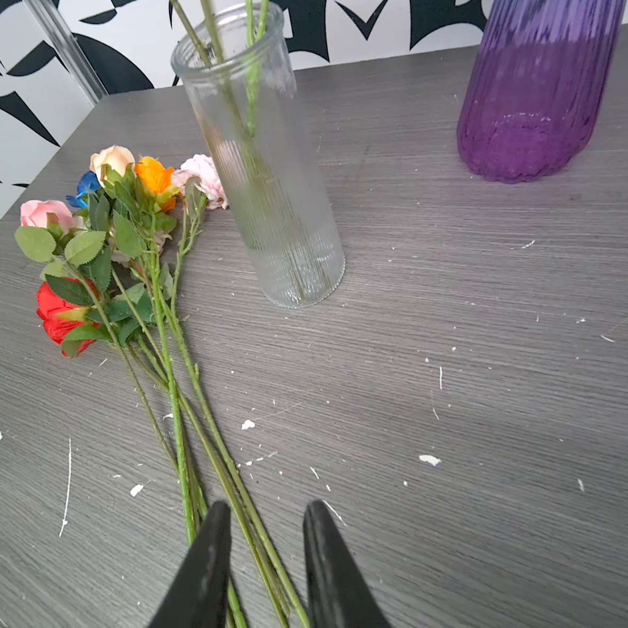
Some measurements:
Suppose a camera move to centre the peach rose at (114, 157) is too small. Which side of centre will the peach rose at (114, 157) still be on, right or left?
left
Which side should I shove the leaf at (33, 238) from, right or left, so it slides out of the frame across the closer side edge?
right
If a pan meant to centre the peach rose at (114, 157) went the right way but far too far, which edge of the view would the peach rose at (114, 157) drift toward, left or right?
right
